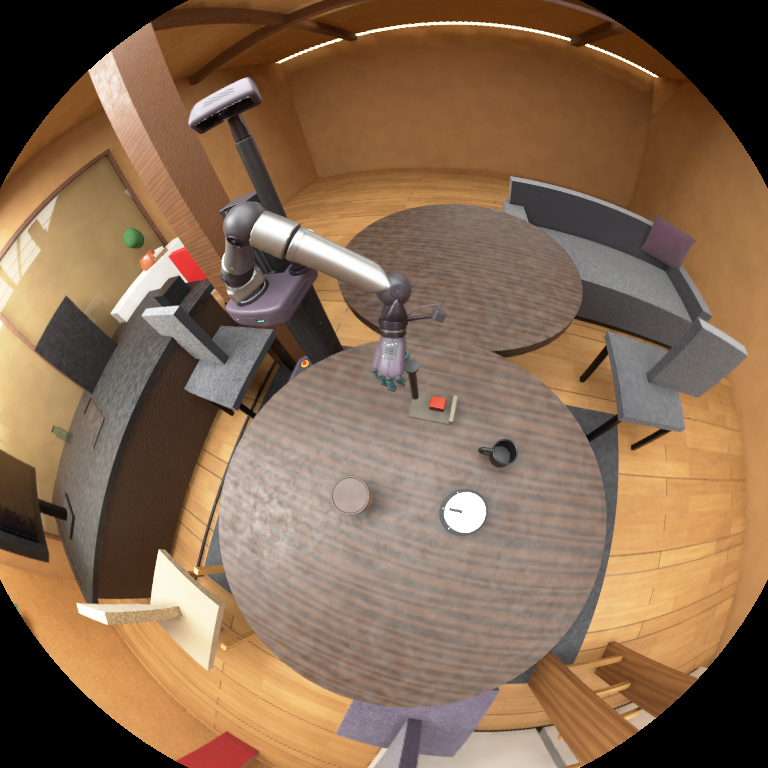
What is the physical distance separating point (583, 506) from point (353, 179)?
578.0cm

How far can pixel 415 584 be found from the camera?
0.528 metres

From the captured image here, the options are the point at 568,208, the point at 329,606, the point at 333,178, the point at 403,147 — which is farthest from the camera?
the point at 333,178

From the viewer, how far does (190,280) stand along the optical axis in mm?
1788

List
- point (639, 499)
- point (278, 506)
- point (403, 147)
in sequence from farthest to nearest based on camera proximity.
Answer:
point (403, 147)
point (639, 499)
point (278, 506)

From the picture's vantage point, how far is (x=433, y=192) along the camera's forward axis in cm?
313.4

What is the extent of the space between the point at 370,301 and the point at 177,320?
0.999 meters

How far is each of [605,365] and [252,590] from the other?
2.386m

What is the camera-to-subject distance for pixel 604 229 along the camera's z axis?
1377mm

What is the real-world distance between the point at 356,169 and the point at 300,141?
1.443 meters

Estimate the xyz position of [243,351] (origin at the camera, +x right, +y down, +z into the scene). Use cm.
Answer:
(-84.2, -19.5, 139.4)

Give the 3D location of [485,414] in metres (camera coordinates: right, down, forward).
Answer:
(0.299, 0.090, 0.723)

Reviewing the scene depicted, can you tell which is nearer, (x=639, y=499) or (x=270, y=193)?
(x=270, y=193)

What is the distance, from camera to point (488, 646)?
1.290ft

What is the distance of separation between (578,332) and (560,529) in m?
1.720

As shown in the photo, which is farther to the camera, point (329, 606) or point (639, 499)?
point (639, 499)

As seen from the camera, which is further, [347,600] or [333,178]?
[333,178]

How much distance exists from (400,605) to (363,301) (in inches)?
41.91

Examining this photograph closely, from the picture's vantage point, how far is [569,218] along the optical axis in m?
1.477

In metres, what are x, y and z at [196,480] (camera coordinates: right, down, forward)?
(-1.448, 0.745, 1.546)

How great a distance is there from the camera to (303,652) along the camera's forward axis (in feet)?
1.443

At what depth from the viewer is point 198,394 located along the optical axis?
1307 millimetres

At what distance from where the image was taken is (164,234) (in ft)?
6.789
